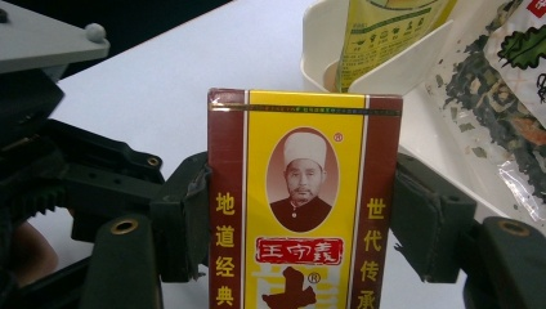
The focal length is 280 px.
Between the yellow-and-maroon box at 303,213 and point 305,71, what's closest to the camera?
yellow-and-maroon box at 303,213
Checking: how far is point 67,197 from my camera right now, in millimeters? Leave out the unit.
115
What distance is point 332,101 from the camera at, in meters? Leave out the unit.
0.082
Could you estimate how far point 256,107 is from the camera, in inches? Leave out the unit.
3.2
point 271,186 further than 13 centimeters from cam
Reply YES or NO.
NO
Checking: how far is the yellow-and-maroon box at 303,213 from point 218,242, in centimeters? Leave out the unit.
2.8
